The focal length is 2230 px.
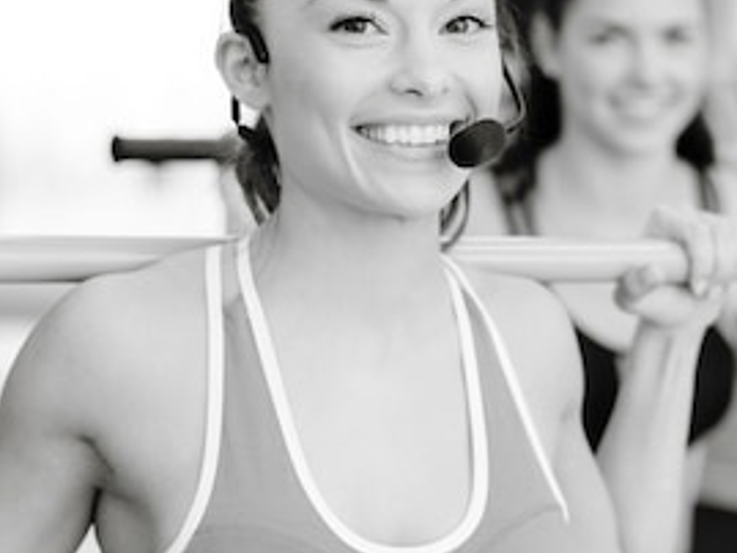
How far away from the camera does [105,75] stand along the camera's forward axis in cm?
871

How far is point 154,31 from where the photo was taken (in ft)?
28.9

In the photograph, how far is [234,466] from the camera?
1459 millimetres

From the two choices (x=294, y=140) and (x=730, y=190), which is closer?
(x=294, y=140)

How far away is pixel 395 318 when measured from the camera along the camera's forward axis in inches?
62.7

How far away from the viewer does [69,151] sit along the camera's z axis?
338 inches

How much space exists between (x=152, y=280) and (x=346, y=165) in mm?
159

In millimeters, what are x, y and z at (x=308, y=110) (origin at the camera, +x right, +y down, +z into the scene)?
(-41, -114, 1543)

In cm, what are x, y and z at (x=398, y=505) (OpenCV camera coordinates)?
(2, 16, 151)

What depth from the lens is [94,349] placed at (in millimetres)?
1494

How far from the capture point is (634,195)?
8.37ft

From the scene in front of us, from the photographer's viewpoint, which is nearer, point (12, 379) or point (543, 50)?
point (12, 379)

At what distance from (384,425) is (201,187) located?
786cm

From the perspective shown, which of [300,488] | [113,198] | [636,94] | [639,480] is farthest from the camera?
[113,198]

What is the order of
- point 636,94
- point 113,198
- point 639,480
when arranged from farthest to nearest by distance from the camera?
point 113,198, point 636,94, point 639,480

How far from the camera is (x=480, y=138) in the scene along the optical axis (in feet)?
4.91

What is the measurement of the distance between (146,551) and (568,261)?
468 millimetres

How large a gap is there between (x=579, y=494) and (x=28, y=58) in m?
6.75

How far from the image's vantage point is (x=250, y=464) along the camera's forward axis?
1.46m

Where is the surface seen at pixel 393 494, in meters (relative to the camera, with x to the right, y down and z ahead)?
(0.02, 0.15, 1.52)

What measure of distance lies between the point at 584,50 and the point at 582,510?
86cm

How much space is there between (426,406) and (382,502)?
3.6 inches

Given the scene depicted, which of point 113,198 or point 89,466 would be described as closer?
point 89,466
